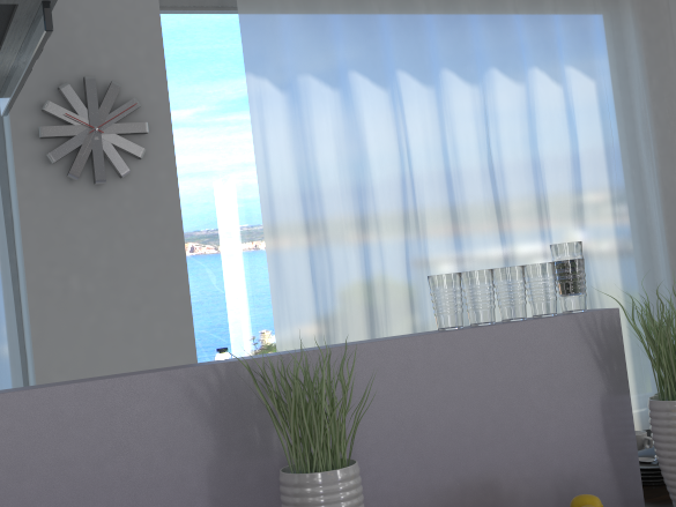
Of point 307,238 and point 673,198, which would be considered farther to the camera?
point 673,198

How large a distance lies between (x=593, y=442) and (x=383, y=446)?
0.51m

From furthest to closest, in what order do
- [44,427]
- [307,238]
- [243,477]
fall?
[307,238] → [243,477] → [44,427]

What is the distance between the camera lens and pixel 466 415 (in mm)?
2134

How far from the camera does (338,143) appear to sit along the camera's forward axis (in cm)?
530

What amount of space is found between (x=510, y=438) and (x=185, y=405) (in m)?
0.71

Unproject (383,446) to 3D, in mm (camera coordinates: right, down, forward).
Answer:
(89, 384, 2050)

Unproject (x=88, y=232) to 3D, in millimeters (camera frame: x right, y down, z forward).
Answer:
(-1150, -96, 4692)

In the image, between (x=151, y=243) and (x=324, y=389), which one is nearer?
(x=324, y=389)

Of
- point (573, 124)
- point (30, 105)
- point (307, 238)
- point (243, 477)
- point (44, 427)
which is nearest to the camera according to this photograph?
point (44, 427)

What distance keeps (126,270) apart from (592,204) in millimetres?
2774

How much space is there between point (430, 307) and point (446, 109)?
1099 millimetres

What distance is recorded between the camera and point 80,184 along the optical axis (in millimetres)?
4696

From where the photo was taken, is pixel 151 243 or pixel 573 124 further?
pixel 573 124

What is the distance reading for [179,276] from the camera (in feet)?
15.9

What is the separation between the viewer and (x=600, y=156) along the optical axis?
5.99 m

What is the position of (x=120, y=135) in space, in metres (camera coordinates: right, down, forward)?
(-1.02, -0.55, 4.79)

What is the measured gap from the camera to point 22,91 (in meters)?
4.62

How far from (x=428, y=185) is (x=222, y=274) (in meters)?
1.21

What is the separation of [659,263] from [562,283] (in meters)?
4.01

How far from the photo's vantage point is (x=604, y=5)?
6152mm

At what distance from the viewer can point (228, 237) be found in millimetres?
5258

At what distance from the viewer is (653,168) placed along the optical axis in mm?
6126
